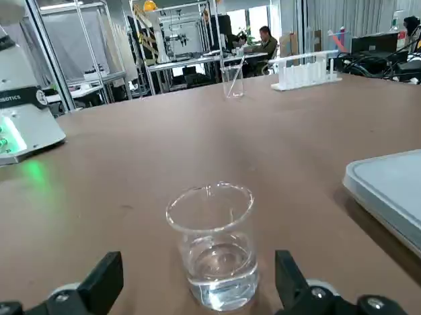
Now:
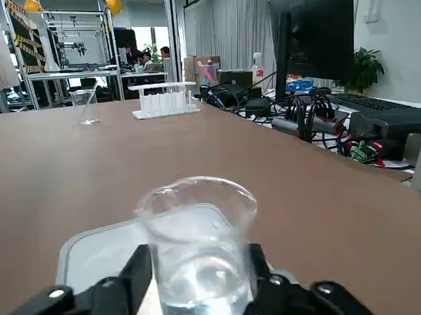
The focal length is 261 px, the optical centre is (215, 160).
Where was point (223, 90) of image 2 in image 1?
[364, 56]
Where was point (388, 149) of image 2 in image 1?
out of view
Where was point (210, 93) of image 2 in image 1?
[346, 61]
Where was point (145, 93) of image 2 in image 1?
[287, 65]
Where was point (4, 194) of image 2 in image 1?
[217, 147]
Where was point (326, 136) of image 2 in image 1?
out of view
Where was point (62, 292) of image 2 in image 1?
on the gripper
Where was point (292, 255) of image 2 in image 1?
out of view
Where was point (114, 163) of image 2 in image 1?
[293, 124]
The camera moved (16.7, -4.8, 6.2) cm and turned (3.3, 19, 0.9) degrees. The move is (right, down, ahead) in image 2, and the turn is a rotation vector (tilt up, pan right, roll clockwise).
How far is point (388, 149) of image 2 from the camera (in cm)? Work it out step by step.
Same point in image 1: out of view, so can't triangulate
Estimated depth ≈ 47.7 cm
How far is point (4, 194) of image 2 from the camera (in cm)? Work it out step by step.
Same point in image 1: (217, 147)
Lens distortion: small
Without the rotation = (217, 147) rotated by (-3.3, -19, -0.9) degrees = (127, 163)
Shift in x = 127 − 4 = 123 px
Pixels from centre = 127 − 215 = -88 px
Depth = (focal length × move right − pixels from centre × move ahead) / shift = (261 × 16.7 − (-88) × 6.2) / 123 = (4358.7 − (-545.6)) / 123 = 4904.3 / 123 = 39.9 cm
